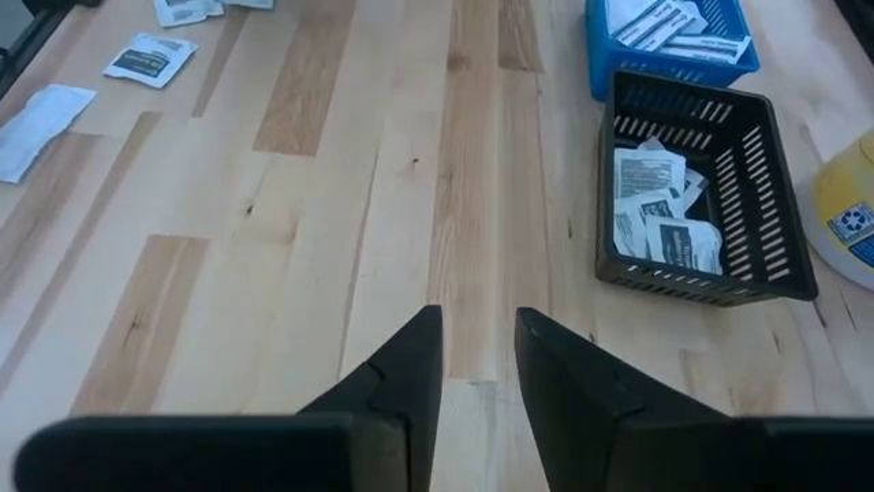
Would the gripper still be short of the plain white packet seen at (56, 104) after advancing 60 centimetres in the direction it points? No.
Measure the sideways offset of the plain white packet seen at (56, 104) from the jaws. (Unit: centimetres) 28.5 to the left
Determine whether the white paper packet seen at (146, 63) is within 20 centimetres of the end-effector fingertips. No.
